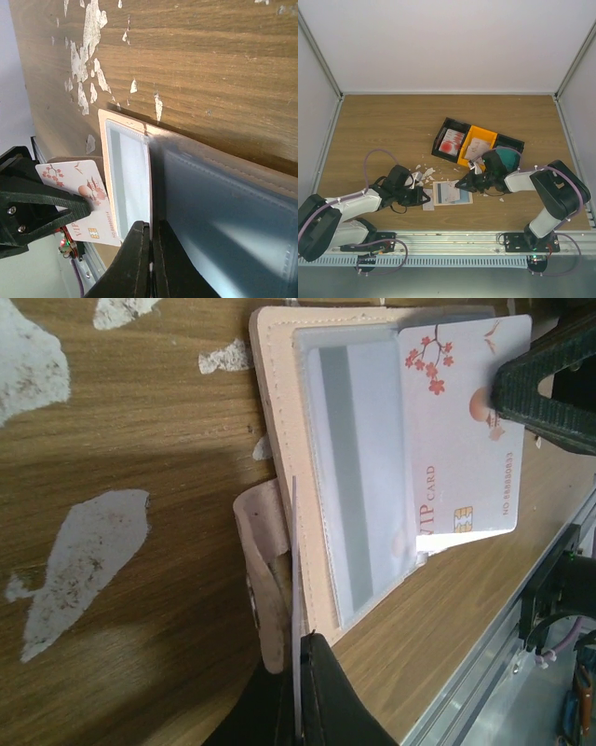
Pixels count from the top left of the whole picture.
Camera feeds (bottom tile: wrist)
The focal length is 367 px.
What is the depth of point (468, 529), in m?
0.15
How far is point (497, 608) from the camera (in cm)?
28.2
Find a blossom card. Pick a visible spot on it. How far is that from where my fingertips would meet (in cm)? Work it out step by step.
Where the fingertips would meet: at (299, 657), depth ≈ 9.5 cm
Blossom card: at (465, 457), depth ≈ 14.3 cm
Ahead = object depth - fingertip depth = 14.3 - 9.5 = 4.8 cm
Right of the fingertips ≈ 6.6 cm
Down from the fingertips ≈ -6.1 cm
Straight-line distance = √(ahead² + right² + down²) = √(4.8² + 6.6² + (-6.1)²) = 10.2 cm
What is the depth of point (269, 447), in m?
0.10
